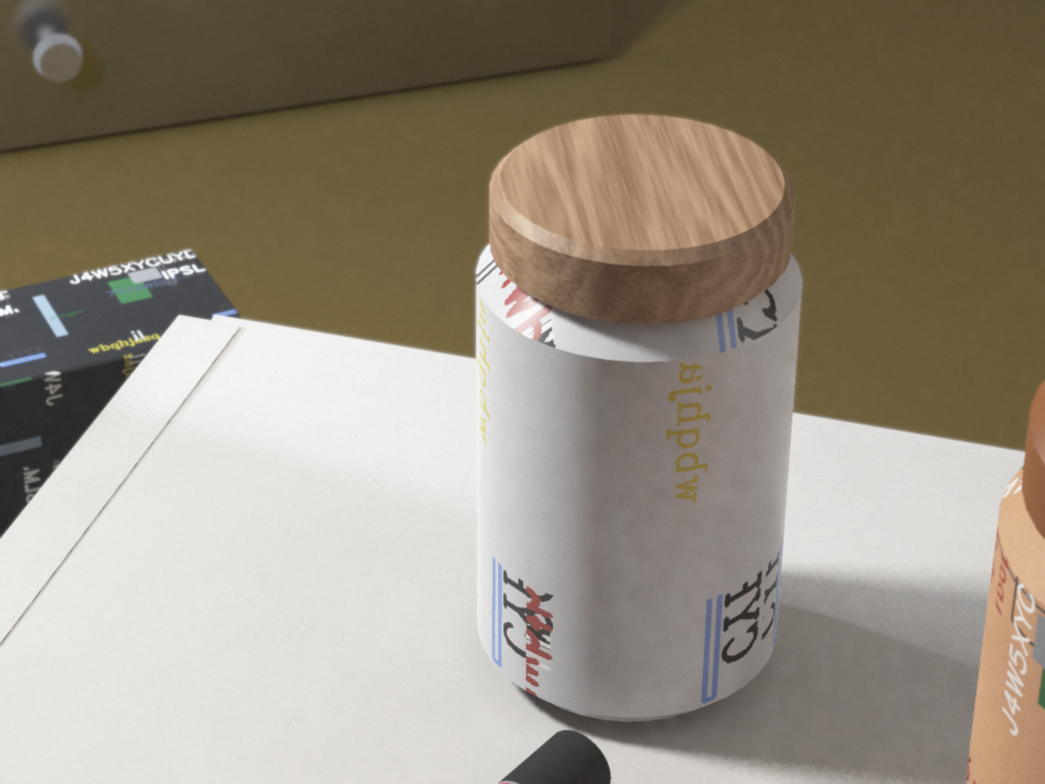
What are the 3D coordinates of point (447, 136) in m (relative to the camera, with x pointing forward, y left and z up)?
(1.624, 0.045, 0.153)

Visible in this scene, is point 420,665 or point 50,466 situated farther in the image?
point 50,466

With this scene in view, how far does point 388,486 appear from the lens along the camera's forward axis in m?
0.594

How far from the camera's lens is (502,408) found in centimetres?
49.7

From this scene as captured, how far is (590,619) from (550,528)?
2.0 cm

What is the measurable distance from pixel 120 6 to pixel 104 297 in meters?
0.682

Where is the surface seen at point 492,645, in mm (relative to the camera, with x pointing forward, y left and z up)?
(531, 6, -50)

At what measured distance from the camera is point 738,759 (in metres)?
0.519

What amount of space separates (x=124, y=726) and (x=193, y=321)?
0.149 metres

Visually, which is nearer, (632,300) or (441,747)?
(632,300)

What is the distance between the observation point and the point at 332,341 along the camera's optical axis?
25.37 inches

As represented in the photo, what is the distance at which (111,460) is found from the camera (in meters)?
0.601

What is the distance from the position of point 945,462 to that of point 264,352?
0.161 metres

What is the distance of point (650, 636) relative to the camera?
0.509m

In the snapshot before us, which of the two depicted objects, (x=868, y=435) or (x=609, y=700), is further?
(x=868, y=435)

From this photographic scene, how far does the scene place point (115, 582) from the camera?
56.4 cm

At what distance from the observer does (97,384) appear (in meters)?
0.890
